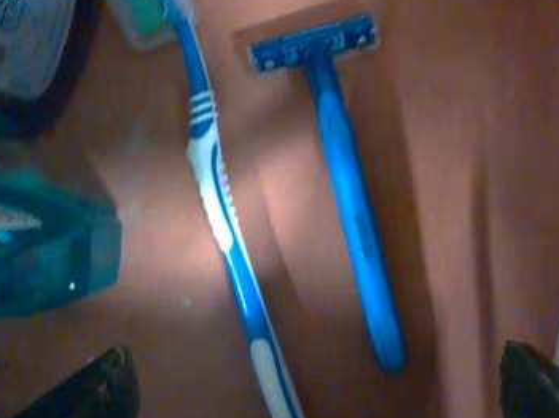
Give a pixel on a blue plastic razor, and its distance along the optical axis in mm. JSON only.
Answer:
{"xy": [346, 213], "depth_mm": 173}

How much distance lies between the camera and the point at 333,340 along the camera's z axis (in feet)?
0.590

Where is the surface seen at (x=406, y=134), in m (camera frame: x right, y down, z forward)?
(0.044, -0.026, 0.174)

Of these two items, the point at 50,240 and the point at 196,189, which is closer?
the point at 50,240

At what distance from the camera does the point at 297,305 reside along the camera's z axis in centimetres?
18.1

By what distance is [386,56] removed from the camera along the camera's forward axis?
0.174 metres

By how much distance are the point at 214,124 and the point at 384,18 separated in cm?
6.9

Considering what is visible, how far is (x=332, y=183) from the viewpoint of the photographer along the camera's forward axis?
0.175 m

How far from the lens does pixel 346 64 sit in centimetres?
17.5

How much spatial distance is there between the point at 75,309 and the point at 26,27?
0.097m

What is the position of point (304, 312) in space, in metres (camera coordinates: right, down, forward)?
(0.009, 0.036, 0.181)

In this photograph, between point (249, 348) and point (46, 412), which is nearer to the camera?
point (46, 412)

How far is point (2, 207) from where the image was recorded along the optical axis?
0.145m

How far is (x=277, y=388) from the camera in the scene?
178mm

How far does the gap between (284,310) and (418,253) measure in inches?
1.98

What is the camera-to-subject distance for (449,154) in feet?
0.567

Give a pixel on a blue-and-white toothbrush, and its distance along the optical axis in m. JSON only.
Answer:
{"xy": [218, 213], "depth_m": 0.176}

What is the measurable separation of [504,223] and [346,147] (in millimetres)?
60
